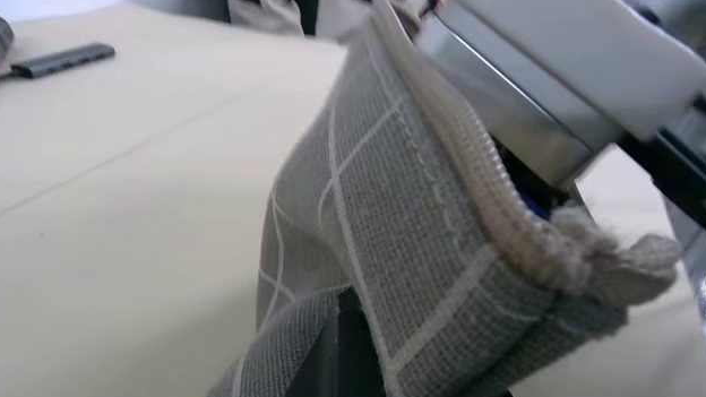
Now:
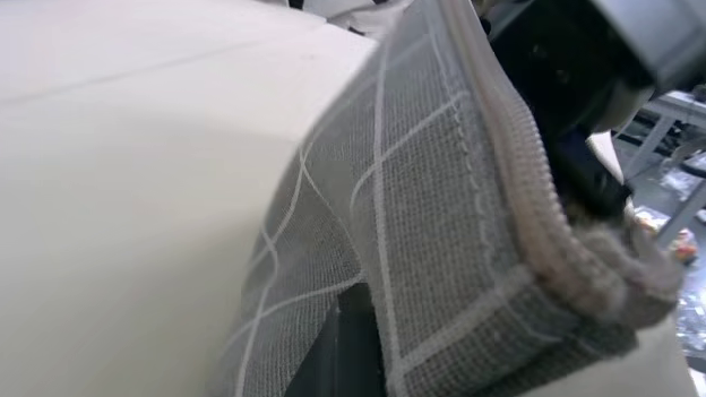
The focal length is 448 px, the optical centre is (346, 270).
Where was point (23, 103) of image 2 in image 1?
[68, 183]
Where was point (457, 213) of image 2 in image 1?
moved
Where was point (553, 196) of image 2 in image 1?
on the gripper
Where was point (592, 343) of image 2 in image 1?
on the gripper
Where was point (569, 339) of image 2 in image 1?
on the gripper
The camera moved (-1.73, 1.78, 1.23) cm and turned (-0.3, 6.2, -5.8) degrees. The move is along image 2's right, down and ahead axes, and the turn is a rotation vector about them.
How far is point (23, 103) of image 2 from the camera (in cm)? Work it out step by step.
Same point in image 1: (68, 183)
Lens distortion: small
Without the rotation = (68, 183) rotated by (0.3, -6.2, 5.8) degrees = (7, 141)
Parallax in y = 141 - 103 = 38 px
Pixels from centre = 141 - 270 = -129 px
Depth = (focal length * move down - pixels from centre * move ahead) / parallax = (448 * 1.78 - (-129) * 1.23) / 38 = (797.44 - (-158.67)) / 38 = 956.11 / 38 = 25.2 cm
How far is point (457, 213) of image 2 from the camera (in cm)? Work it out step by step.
Same point in image 1: it moved, so can't triangulate
Depth by eye ~ 6.4 cm
